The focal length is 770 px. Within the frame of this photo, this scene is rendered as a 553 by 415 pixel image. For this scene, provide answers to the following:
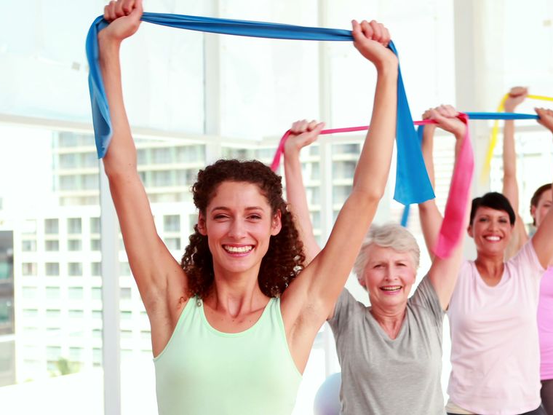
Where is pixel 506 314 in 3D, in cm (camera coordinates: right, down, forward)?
(93, 43, 306)

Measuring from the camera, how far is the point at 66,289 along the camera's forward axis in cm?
494

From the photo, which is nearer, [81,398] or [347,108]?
[81,398]

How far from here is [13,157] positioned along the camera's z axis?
14.9 ft

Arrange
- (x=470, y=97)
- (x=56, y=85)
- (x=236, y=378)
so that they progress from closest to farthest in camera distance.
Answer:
(x=236, y=378) → (x=56, y=85) → (x=470, y=97)

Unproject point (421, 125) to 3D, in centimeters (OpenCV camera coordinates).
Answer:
(64, -36, 335)

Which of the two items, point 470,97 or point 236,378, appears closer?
point 236,378

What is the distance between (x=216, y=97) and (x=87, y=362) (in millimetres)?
2225

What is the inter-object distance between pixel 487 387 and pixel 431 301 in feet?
2.05

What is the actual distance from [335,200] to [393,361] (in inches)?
150

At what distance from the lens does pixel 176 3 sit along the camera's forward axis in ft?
17.9

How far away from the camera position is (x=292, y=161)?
2.79 m

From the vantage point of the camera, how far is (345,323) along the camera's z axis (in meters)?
2.49

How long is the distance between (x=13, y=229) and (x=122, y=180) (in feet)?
9.75

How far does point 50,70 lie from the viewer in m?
4.52

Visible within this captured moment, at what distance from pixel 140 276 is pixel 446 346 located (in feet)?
14.1

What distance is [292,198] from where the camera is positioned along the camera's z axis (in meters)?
2.69

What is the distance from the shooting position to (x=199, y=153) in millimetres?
6118

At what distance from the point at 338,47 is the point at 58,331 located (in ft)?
9.71

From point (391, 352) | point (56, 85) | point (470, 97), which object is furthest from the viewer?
point (470, 97)

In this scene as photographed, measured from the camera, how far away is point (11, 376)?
179 inches

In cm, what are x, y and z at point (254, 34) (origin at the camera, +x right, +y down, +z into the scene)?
(-7, -51, 228)
